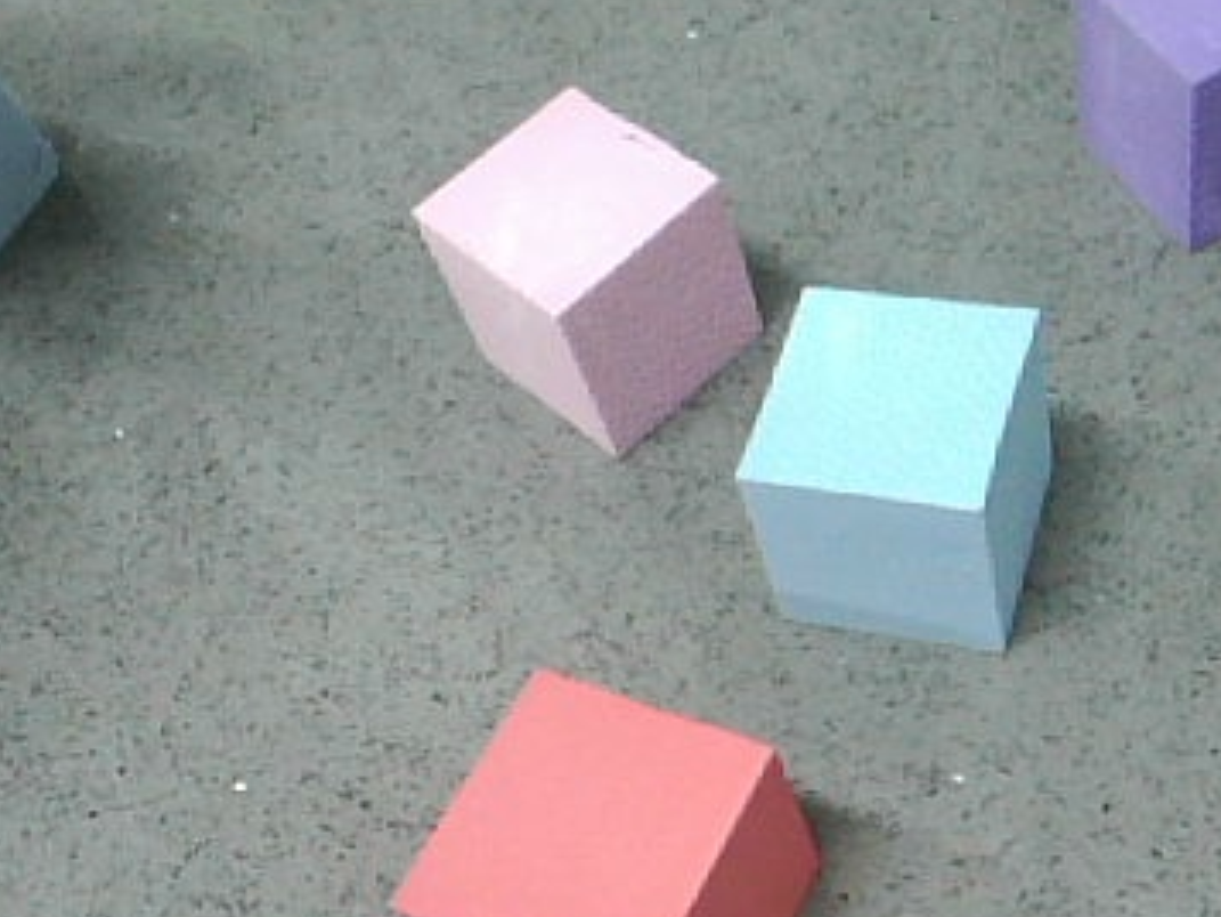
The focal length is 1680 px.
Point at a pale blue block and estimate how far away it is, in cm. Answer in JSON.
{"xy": [901, 460], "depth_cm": 38.4}
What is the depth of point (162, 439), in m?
0.510
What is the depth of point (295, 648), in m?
0.462
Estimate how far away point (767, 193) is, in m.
0.523
